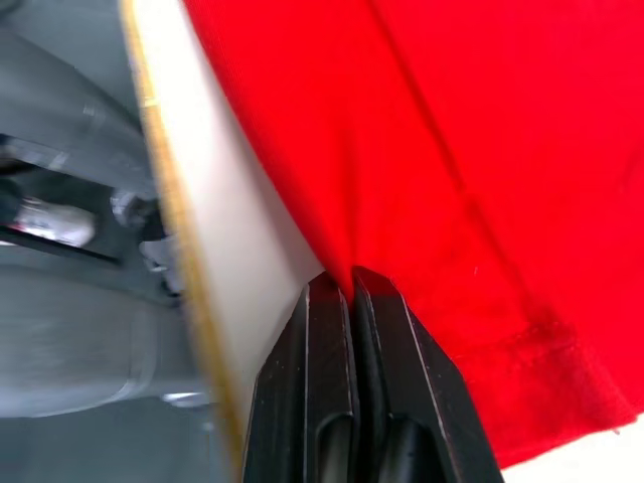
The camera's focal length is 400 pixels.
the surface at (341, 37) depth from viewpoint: 5 inches
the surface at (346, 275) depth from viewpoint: 3 inches
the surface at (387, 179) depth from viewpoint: 4 inches
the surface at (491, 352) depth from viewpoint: 4 inches
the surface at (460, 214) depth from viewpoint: 4 inches
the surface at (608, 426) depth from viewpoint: 4 inches
